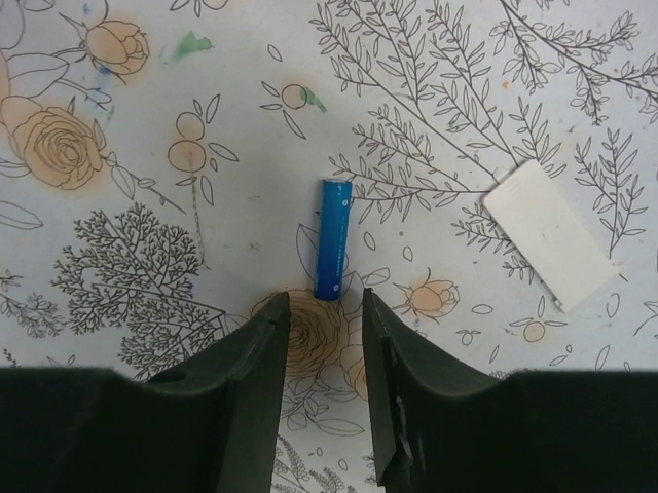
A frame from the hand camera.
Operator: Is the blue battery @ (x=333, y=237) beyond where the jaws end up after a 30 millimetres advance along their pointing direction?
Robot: no
